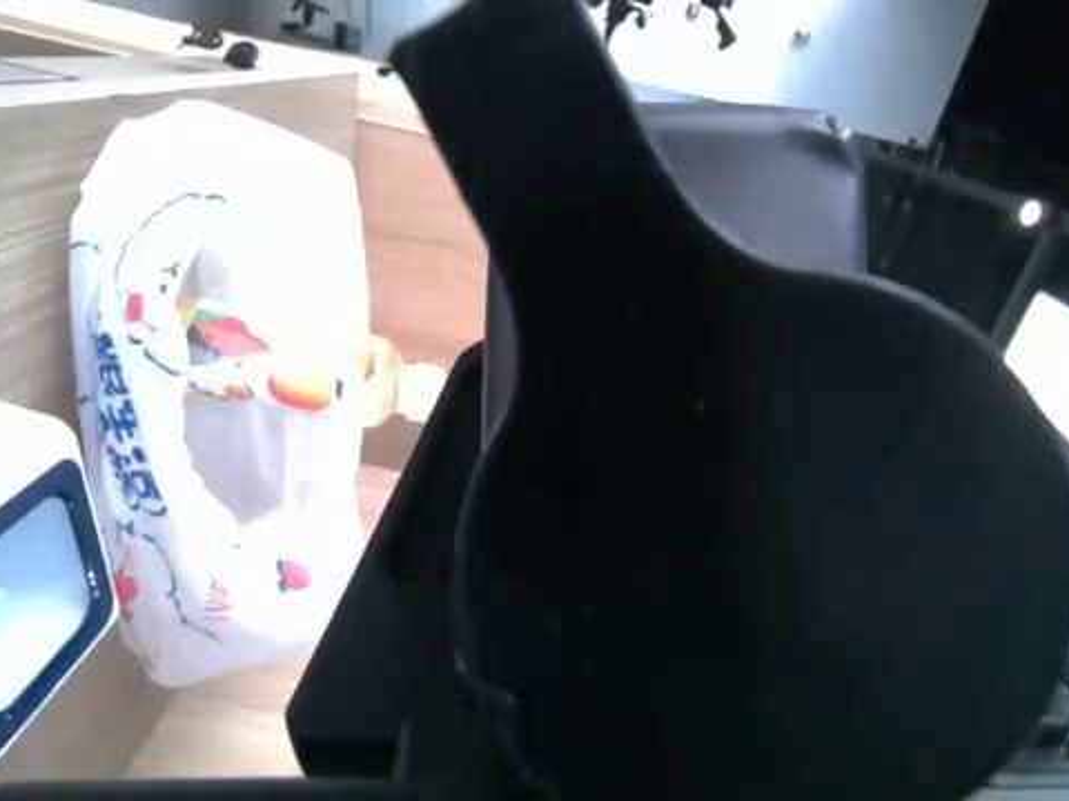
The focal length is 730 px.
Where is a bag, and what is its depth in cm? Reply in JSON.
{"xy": [163, 319], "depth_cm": 34.4}
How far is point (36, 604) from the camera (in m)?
0.278
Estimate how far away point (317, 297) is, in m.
0.491
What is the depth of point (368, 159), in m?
0.806
